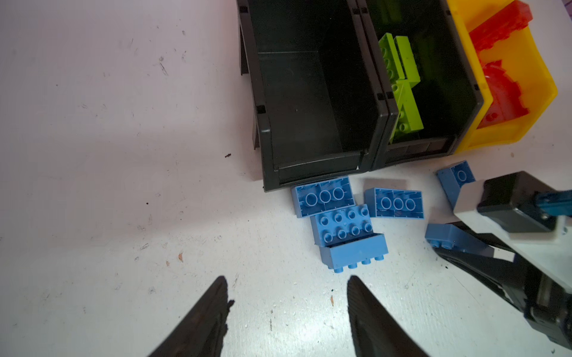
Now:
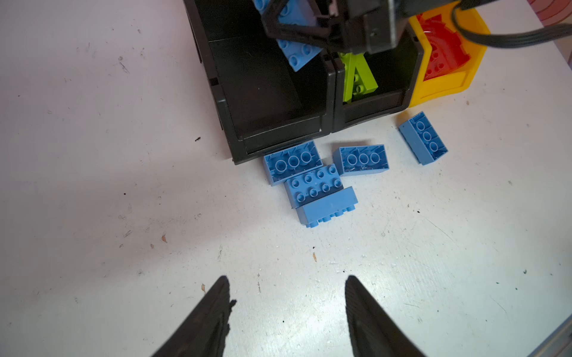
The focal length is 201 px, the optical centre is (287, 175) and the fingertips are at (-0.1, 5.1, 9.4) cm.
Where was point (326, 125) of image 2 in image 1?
[365, 163]
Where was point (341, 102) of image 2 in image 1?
[387, 143]
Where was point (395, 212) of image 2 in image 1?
[422, 264]
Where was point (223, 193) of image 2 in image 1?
[247, 217]
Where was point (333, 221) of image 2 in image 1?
[358, 267]
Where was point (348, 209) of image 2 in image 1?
[376, 258]
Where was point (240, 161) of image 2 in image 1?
[271, 190]
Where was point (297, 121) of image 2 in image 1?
[337, 156]
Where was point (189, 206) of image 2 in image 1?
[210, 226]
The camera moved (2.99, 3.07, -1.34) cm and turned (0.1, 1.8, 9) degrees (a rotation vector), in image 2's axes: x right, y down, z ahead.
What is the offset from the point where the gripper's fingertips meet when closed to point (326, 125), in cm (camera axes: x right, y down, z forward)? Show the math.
Match in image 1: (365, 163)
Lens distortion: small
Corrected for the turn = (365, 163) rotated by (-0.1, -1.8, -9) degrees = (355, 152)
Parallax in x = 355 - 326 = 29 px
Pixels from centre = 355 - 287 = 68 px
Depth = (focal length * move right - pixels from centre * move ahead) / parallax = (201 * 2.99 - 68 * (-1.34)) / 29 = (600.99 - (-91.12)) / 29 = 692.11 / 29 = 23.9 cm
Right of the camera ~ 4.7 cm
Down from the camera ~ -5.6 cm
Offset = (right, down, depth) - fingertips = (4.7, -5.6, 23.9) - (-0.1, 5.1, 9.4) = (4.8, -10.7, 14.5) cm
Would the fingertips close on that exact spot? no
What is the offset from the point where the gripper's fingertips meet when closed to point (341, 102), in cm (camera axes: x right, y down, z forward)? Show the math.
Match in image 1: (387, 143)
Lens distortion: small
Corrected for the turn = (387, 143) rotated by (-0.1, -1.8, -9) degrees = (373, 129)
Parallax in x = 373 - 341 = 32 px
Pixels from centre = 373 - 287 = 86 px
Depth = (focal length * move right - pixels from centre * move ahead) / parallax = (201 * 2.99 - 86 * (-1.34)) / 32 = (600.99 - (-115.24)) / 32 = 716.23 / 32 = 22.4 cm
Right of the camera ~ 6.1 cm
Down from the camera ~ -7.6 cm
Offset = (right, down, depth) - fingertips = (6.1, -7.6, 22.4) - (-0.1, 5.1, 9.4) = (6.2, -12.7, 13.0) cm
Would the fingertips close on that exact spot? no
